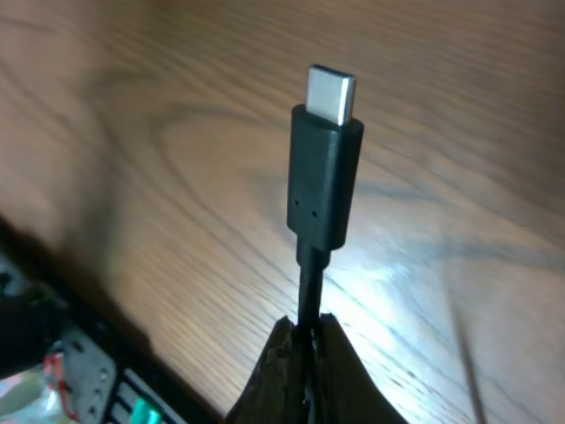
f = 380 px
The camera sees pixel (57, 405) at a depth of 30.3 centimetres.
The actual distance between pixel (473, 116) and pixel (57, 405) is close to 35.6 centimetres.
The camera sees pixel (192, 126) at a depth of 27.6 centimetres.
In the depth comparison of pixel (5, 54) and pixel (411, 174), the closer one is pixel (411, 174).
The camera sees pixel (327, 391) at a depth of 6.1 centimetres.
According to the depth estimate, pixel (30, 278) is 33.7 centimetres from the camera.
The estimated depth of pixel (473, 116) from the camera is 18.6 centimetres.
